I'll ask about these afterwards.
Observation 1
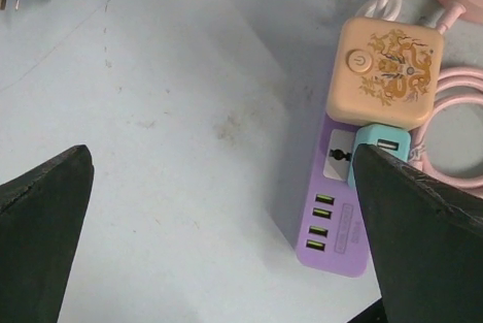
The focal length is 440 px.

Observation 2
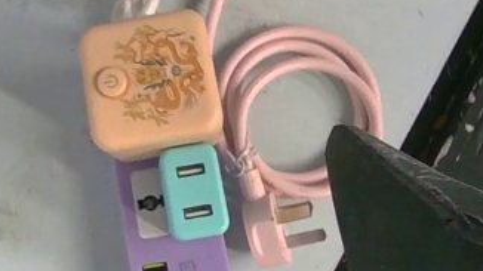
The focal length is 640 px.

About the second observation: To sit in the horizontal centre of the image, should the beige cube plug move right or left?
right

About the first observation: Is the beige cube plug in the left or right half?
right

